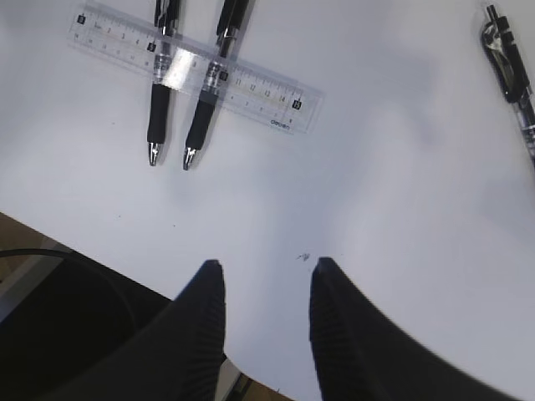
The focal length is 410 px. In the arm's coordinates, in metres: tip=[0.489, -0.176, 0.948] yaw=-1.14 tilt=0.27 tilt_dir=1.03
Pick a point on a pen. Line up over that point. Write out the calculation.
Pen: pixel (229, 31)
Spot straight below the gripper: (296, 174)
Gap right in the image ≈ -0.044 m
Gap up in the image ≈ 0.092 m
Image right, in the arm's axes = (cos(yaw), sin(yaw)) = (cos(-1.14), sin(-1.14)) = (0.418, -0.909)
Image up, in the arm's axes = (-sin(yaw), cos(yaw)) = (0.909, 0.418)
Move = gap right × image right + gap up × image up = -0.044 × (0.418, -0.909) + 0.092 × (0.909, 0.418) = (0.065, 0.078) m
New position = tip + move = (0.489, -0.176) + (0.065, 0.078) = (0.554, -0.098) m
Distance to move = √(0.065² + 0.078²) = 0.102 m
Lined up before the move (within 0.02 m)? 0.102 ≥ 0.02, so no
